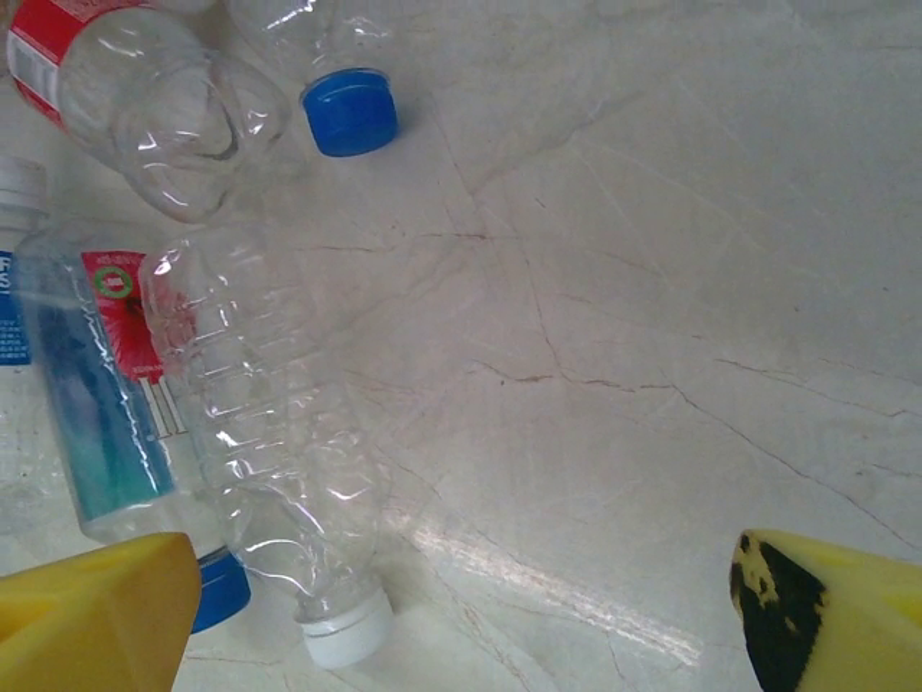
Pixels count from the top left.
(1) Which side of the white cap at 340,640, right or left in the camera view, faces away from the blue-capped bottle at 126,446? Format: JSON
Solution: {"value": "right"}
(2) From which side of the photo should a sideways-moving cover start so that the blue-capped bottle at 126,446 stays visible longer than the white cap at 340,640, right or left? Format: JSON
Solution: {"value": "right"}
